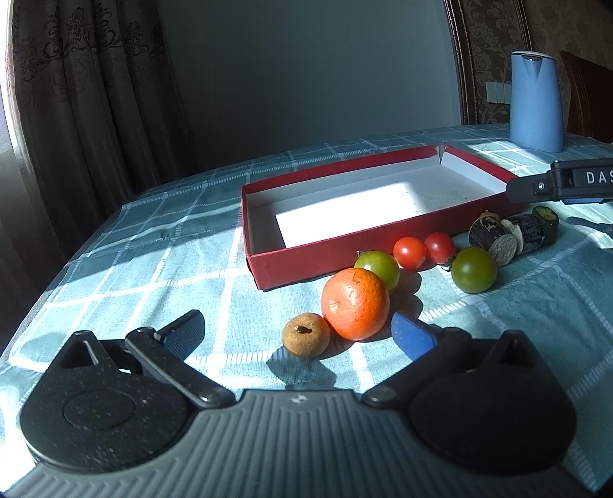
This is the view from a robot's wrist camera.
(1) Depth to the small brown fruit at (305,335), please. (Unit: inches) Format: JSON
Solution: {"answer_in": 6.1}
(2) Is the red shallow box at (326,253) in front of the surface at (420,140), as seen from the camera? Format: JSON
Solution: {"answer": true}
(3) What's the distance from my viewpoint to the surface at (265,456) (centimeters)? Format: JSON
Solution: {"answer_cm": 4.2}
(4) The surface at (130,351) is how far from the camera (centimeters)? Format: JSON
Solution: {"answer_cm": 8.4}
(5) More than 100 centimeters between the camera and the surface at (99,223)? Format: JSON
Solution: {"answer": false}
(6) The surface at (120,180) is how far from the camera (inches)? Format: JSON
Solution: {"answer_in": 30.7}
